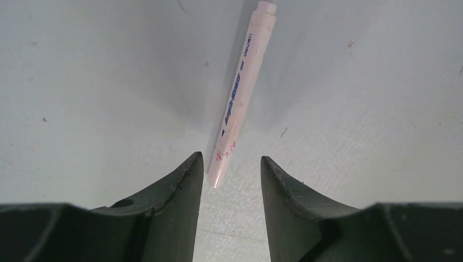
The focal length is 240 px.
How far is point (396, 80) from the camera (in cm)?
14.6
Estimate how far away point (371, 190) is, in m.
0.187
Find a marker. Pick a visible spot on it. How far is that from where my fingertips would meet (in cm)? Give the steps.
Where the fingertips would meet: at (230, 159), depth ≈ 14.9 cm
Marker: at (259, 29), depth ≈ 12.7 cm
Forward = object depth - fingertip depth = 12.7 - 14.9 = -2.2 cm
Right of the fingertips ≈ 1.6 cm
Down from the fingertips ≈ -7.3 cm
Straight-line distance = √(forward² + right² + down²) = √((-2.2)² + 1.6² + (-7.3)²) = 7.8 cm
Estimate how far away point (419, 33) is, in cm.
13.4
